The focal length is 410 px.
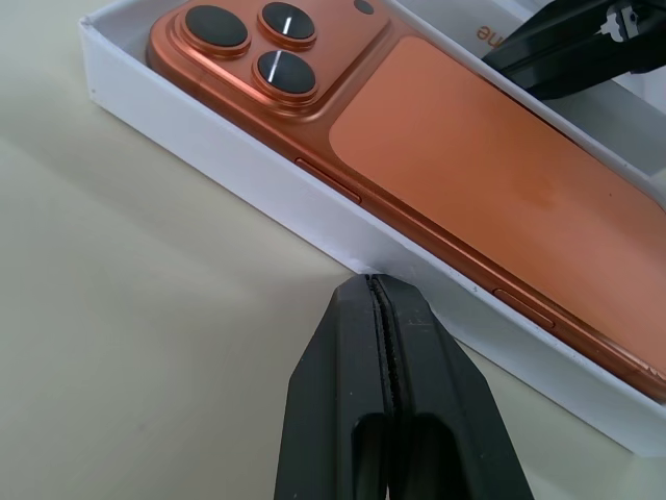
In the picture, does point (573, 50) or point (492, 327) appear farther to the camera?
point (573, 50)

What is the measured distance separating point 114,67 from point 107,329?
0.05 m

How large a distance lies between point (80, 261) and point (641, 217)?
15.2cm

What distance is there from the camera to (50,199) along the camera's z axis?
0.285 feet

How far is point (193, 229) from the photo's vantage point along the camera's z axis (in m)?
0.10

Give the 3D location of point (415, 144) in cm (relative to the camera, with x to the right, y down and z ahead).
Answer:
(2.0, -2.6, 10.0)

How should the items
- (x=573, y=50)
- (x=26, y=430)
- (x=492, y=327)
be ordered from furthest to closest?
(x=573, y=50) > (x=492, y=327) > (x=26, y=430)

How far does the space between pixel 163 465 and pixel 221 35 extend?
0.09 meters

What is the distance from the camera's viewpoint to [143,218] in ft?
0.31

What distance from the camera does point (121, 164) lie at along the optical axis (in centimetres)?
9.7

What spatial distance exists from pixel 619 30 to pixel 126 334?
16.4 centimetres

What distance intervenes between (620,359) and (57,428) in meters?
0.12

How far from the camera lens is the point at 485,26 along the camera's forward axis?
16.9 cm

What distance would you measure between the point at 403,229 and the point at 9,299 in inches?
3.11

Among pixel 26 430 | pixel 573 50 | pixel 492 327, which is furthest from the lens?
pixel 573 50

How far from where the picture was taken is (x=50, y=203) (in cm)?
8.7

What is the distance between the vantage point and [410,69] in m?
0.12

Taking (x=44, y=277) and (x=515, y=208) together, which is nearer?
(x=44, y=277)

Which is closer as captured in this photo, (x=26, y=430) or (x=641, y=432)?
(x=26, y=430)

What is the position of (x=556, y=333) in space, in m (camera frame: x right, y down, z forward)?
(0.050, 0.018, 0.092)

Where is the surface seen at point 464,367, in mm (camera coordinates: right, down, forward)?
(20, 18, 64)

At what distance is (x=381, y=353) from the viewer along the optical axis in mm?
65

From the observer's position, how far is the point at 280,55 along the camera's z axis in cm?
9.3
